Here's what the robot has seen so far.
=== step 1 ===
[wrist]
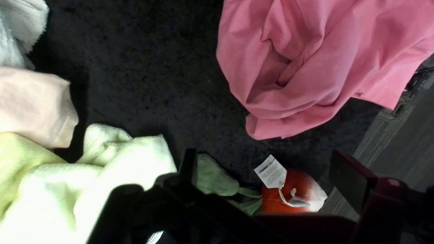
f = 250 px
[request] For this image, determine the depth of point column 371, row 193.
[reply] 10.0 centimetres.
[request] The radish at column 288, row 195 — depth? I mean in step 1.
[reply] 29.7 centimetres.
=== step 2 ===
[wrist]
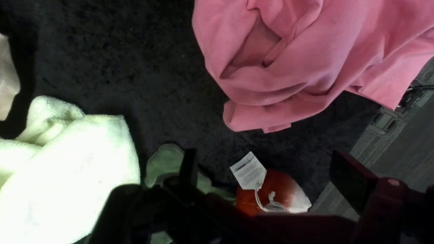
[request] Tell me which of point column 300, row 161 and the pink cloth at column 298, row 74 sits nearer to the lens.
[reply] The pink cloth at column 298, row 74.
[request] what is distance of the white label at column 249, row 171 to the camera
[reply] 27.8 centimetres.
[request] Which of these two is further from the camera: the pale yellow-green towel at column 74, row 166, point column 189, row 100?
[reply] Point column 189, row 100.
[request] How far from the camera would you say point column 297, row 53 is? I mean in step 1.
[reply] 26.8 centimetres.
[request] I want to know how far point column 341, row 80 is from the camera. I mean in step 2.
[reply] 21.6 centimetres.
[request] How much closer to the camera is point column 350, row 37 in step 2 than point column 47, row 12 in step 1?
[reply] 6.4 centimetres.
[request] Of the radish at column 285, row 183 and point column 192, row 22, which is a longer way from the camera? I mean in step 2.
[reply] The radish at column 285, row 183.
